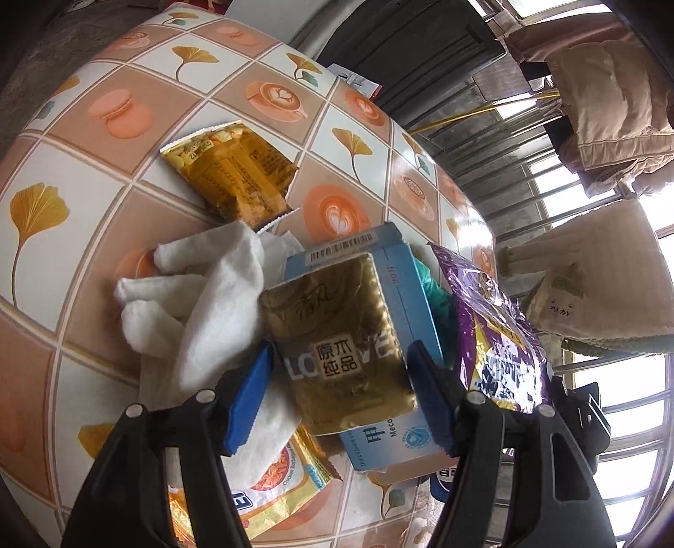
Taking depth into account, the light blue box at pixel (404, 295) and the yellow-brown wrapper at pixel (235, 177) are 118 millimetres apart.
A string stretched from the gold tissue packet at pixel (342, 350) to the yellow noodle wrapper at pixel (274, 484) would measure 97 millimetres.
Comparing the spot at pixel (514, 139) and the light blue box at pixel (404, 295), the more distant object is the spot at pixel (514, 139).
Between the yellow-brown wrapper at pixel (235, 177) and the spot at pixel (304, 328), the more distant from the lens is the yellow-brown wrapper at pixel (235, 177).
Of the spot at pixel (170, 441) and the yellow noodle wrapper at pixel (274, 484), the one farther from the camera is the yellow noodle wrapper at pixel (274, 484).
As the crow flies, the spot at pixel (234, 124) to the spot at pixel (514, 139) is 1662 millimetres.
